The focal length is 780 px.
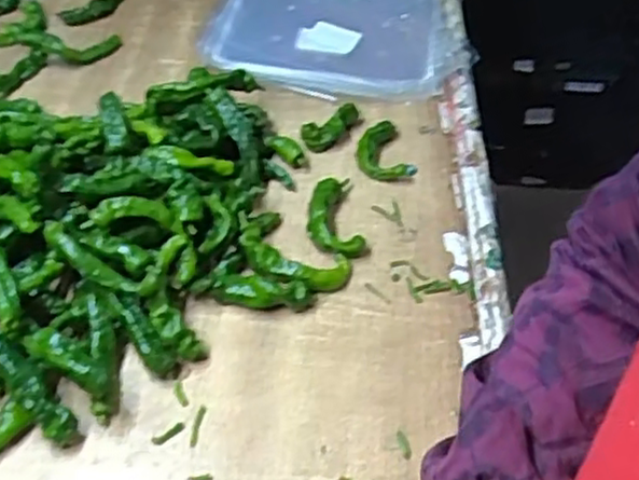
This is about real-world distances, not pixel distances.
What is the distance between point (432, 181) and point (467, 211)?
0.250 ft

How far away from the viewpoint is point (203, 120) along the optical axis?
781 mm

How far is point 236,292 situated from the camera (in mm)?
677

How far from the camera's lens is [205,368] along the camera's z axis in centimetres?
63.7

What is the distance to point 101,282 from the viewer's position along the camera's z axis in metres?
0.629

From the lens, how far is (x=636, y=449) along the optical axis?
26.2 cm

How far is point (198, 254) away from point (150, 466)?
0.627ft

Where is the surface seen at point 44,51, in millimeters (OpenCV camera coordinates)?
(-347, -238, 964)

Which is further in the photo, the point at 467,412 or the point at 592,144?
the point at 592,144

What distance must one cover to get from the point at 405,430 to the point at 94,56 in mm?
636

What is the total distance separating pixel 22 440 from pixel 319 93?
50.9cm

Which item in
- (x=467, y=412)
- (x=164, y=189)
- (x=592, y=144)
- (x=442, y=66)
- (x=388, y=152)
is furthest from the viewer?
(x=592, y=144)

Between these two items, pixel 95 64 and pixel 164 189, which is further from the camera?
pixel 95 64

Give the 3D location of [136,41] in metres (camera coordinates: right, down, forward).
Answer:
(-0.244, -0.264, 1.021)

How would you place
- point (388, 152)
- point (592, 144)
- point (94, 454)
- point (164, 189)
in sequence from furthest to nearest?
point (592, 144), point (388, 152), point (164, 189), point (94, 454)

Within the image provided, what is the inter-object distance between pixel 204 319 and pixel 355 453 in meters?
0.182

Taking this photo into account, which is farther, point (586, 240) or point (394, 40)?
point (394, 40)

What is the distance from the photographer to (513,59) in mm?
1688

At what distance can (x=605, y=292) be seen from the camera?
0.389 metres

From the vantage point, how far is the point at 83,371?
0.584 metres

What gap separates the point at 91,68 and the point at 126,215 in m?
0.380

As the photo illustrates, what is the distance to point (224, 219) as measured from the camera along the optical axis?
2.278 feet

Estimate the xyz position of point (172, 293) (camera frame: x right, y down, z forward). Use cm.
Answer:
(-12.9, 4.7, 68.2)
